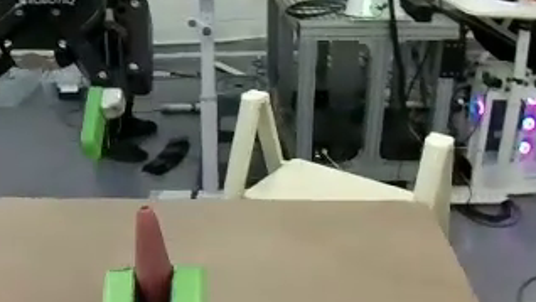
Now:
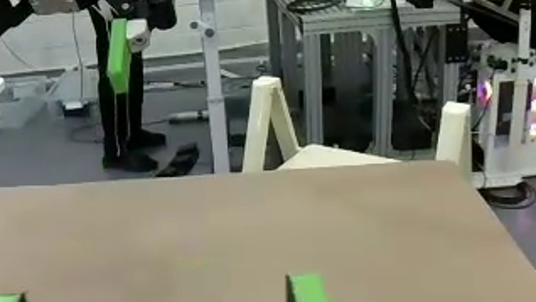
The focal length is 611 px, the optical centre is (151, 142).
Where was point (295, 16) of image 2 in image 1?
[294, 20]
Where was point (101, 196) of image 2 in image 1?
[81, 215]
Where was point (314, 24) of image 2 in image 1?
[311, 30]
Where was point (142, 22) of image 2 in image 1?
[117, 92]
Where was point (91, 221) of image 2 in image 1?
[70, 240]
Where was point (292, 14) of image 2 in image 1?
[291, 17]
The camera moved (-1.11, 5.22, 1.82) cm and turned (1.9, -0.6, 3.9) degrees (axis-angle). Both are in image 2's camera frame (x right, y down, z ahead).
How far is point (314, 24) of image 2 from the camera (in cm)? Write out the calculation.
Match in image 1: (311, 30)
Lens distortion: too large to triangulate
Estimated depth ~ 209.4 cm
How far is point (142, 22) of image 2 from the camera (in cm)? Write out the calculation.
Match in image 1: (117, 92)
Lens distortion: small
With the camera's turn undone = (117, 92) rotated by (-1.9, 0.6, -3.9) degrees = (121, 115)
Shift in y = 115 - 22 = 93 px
Pixels from centre = 115 - 142 = -27 px
Depth = (focal length * move down - pixels from centre * move ahead) / shift = (611 * 5.22 - (-27) * 1.82) / 93 = (3189.42 - (-49.14)) / 93 = 3238.56 / 93 = 34.8 cm
